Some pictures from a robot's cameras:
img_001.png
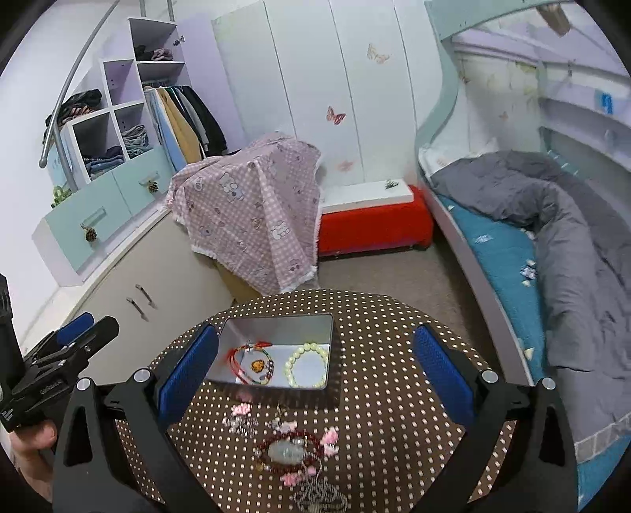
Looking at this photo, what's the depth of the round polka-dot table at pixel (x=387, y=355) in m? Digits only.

0.280

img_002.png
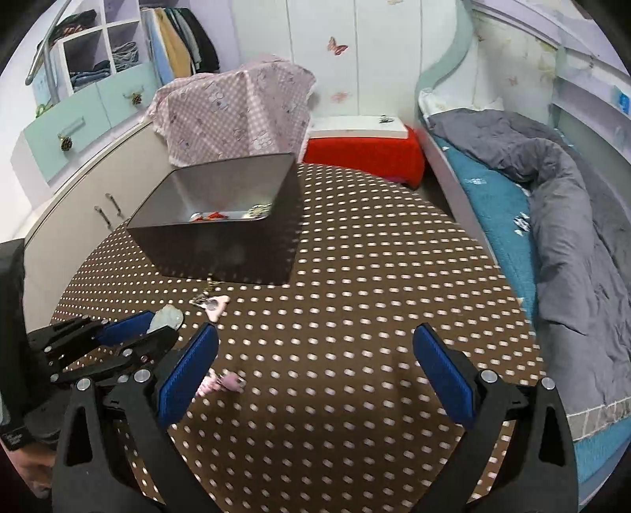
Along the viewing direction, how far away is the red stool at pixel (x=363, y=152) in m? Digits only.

1.258

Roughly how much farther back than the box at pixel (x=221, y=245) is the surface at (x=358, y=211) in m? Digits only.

0.077

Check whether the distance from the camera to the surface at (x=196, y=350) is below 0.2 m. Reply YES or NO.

YES

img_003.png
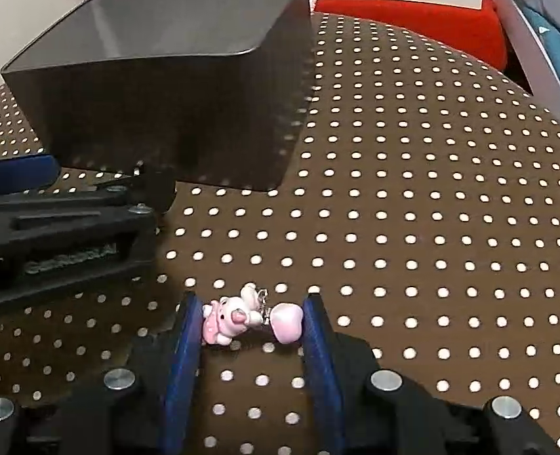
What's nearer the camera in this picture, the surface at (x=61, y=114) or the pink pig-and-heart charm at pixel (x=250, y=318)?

pink pig-and-heart charm at pixel (x=250, y=318)

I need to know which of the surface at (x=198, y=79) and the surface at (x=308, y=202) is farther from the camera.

surface at (x=308, y=202)

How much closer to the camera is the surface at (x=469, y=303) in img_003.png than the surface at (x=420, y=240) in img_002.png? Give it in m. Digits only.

0.072

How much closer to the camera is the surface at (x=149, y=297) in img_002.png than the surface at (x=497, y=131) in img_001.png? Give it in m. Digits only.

0.981

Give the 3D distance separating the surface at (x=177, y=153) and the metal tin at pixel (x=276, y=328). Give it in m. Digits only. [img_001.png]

1.171

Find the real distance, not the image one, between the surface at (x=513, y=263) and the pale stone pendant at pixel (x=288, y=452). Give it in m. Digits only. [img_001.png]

0.906

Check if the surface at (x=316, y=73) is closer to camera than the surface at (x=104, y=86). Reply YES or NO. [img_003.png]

NO

